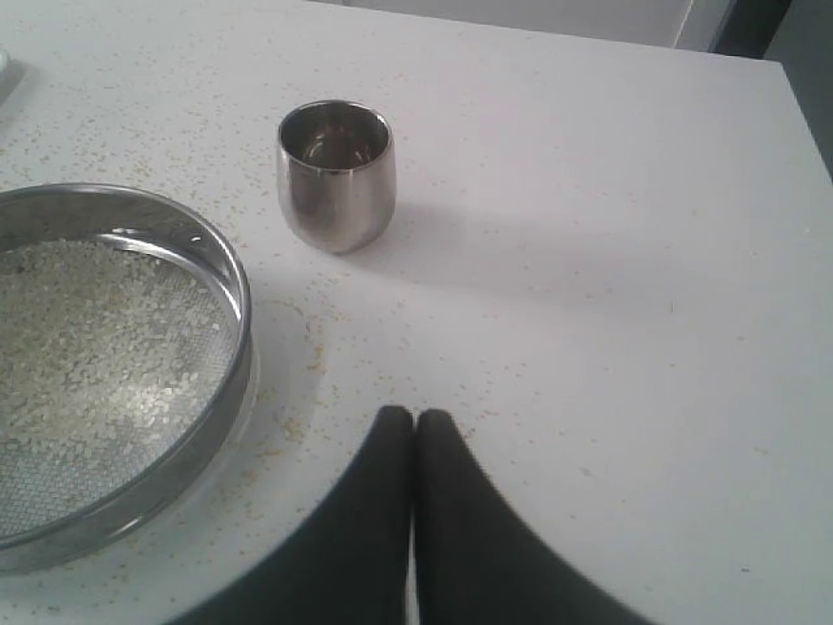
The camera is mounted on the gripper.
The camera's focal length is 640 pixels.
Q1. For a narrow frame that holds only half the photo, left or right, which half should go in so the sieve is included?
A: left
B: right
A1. A

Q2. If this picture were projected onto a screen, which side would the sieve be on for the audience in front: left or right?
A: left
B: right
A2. A

